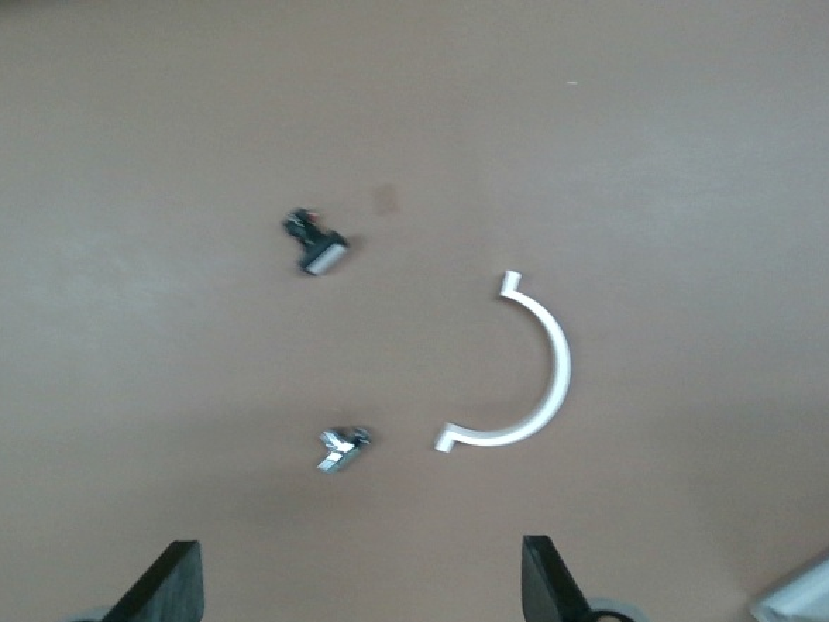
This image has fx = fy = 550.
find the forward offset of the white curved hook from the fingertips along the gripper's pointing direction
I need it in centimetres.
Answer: 39.0 centimetres
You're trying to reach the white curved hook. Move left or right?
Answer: right
